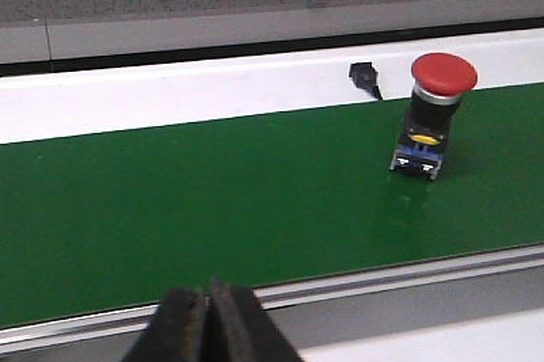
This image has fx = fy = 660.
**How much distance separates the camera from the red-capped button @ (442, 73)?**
39.1 cm.

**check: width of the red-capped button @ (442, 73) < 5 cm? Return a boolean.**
true

